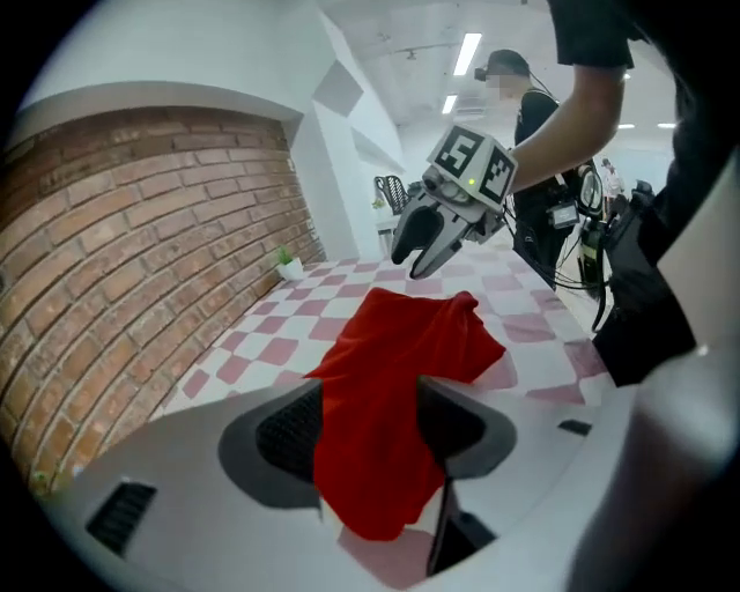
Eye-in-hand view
Q: Report the depth value at the spot at pixel (249,291).
A: Around 20.1 inches.
Q: I want to know how far the spot at pixel (309,266) is from the camera.
A: Around 27.8 inches.
Q: Tell me which of the spot at pixel (463,206) and the spot at pixel (263,348) sits nearer to the lens.
A: The spot at pixel (463,206).
Q: Looking at this photo, what's the depth of the spot at pixel (451,287)?
A: Around 14.3 inches.
Q: What depth does the camera see the spot at pixel (300,253) at?
A: Around 29.8 inches.
Q: Find the distance between the spot at pixel (509,266) and the camera.
A: Around 14.7 inches.
Q: Estimate the distance that separates the spot at pixel (463,206) and the spot at pixel (509,266).
A: Around 12.4 inches.
